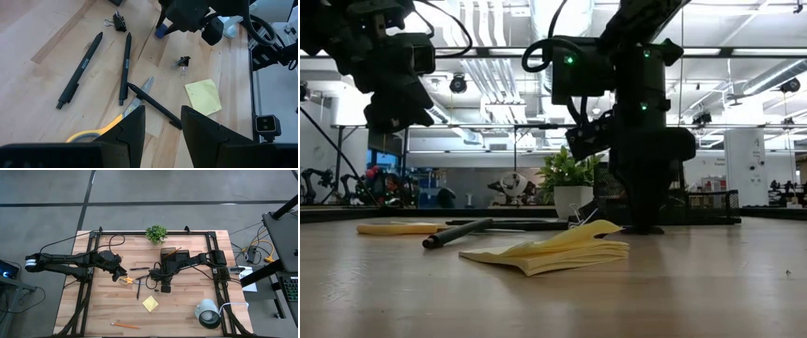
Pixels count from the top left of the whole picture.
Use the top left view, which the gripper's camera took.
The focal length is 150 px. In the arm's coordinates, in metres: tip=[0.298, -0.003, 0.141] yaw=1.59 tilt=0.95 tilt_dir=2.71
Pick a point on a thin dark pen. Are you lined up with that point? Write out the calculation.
Thin dark pen: at (153, 105)
Spot straight below the gripper: (108, 137)
Gap right in the image ≈ 0.069 m
Gap up in the image ≈ 0.056 m
Image right, in the arm's axes = (cos(yaw), sin(yaw)) = (cos(1.59), sin(1.59)) = (-0.019, 1.000)
Image up, in the arm's axes = (-sin(yaw), cos(yaw)) = (-1.000, -0.019)
Move = gap right · image right + gap up · image up = 0.069 · (-0.019, 1.000) + 0.056 · (-1.000, -0.019) = (-0.057, 0.068) m
New position = tip + move = (0.298, -0.003) + (-0.057, 0.068) = (0.241, 0.065) m
Length of the move = √((-0.057)² + 0.068²) = 0.089 m
Lined up (within 0.02 m)? 0.089 ≥ 0.02, so no
